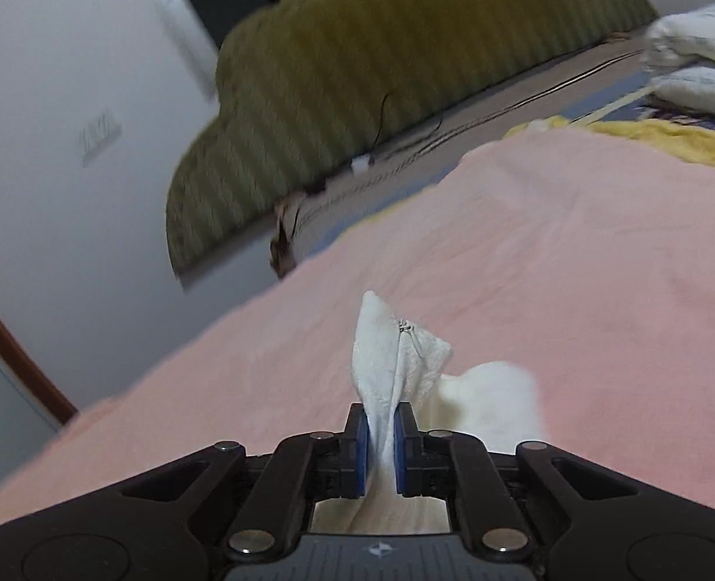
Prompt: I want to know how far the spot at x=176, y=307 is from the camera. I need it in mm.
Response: 1379 millimeters.

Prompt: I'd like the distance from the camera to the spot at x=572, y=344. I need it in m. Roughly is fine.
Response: 0.26 meters.

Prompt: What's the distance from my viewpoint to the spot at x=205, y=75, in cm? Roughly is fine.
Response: 118 centimeters.

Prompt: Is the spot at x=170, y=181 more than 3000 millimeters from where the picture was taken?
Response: No.

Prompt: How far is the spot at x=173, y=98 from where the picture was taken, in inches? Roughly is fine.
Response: 46 inches.

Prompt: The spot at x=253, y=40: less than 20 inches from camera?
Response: No.

